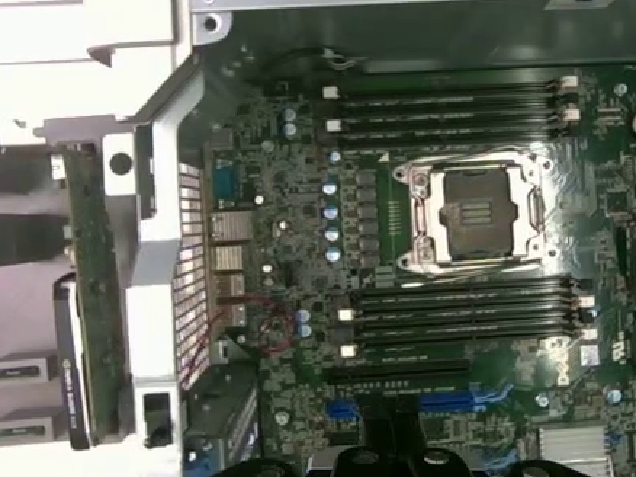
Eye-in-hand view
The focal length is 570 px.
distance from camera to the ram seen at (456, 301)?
35.7 centimeters.
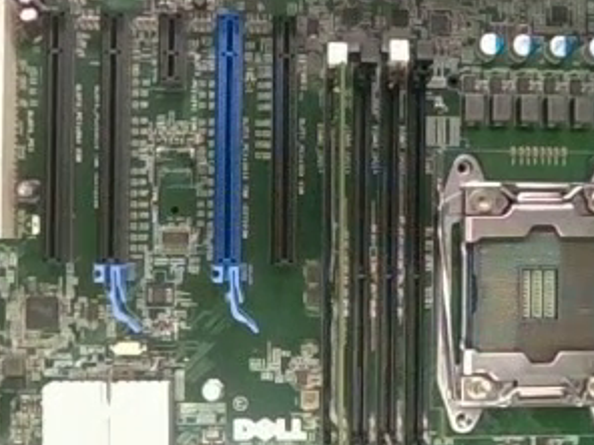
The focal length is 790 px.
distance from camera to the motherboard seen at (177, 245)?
29.5 centimeters.
